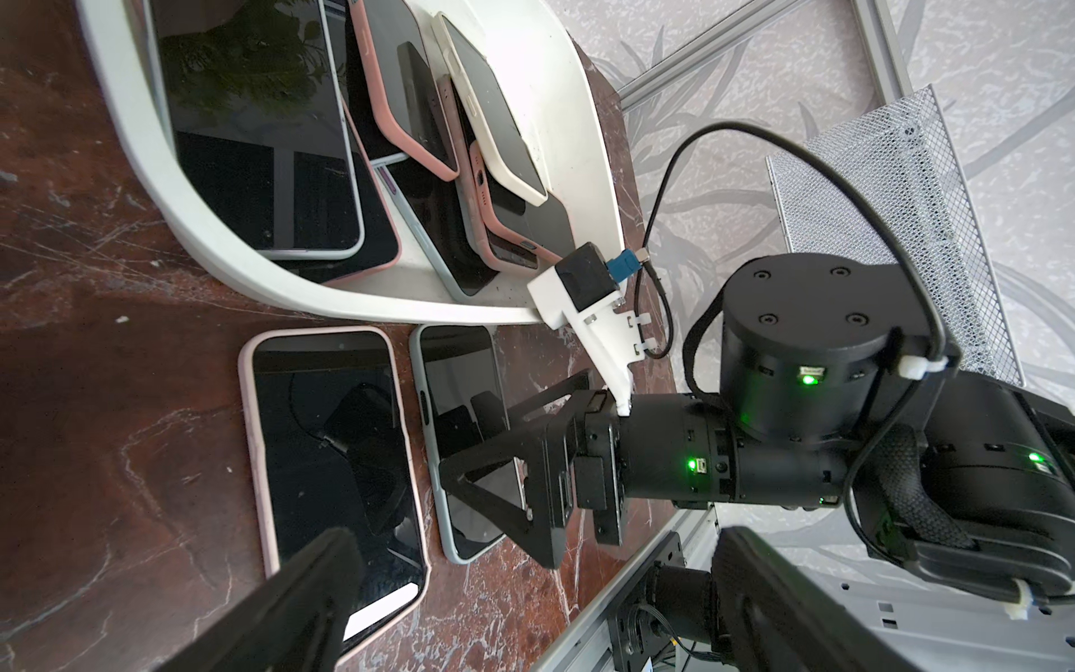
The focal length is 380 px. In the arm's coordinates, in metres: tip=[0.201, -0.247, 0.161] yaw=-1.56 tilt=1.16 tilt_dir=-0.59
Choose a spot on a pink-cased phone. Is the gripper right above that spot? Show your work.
Pink-cased phone: pixel (248, 388)
Going straight down, the gripper lands at: (298, 525)
Error right in the picture ≈ -0.033 m
Error up in the picture ≈ 0.053 m
Picture right, in the arm's axes = (cos(yaw), sin(yaw)) = (cos(-1.56), sin(-1.56)) = (0.011, -1.000)
Picture up, in the arm's axes = (-sin(yaw), cos(yaw)) = (1.000, 0.011)
Move = error right × picture right + error up × picture up = -0.033 × (0.011, -1.000) + 0.053 × (1.000, 0.011) = (0.053, 0.034) m
Target = tip + move = (0.201, -0.247) + (0.053, 0.034) = (0.254, -0.213) m
Distance to move = √(0.053² + 0.034²) = 0.063 m
Lined up (within 0.02 m)? 0.063 ≥ 0.02, so no
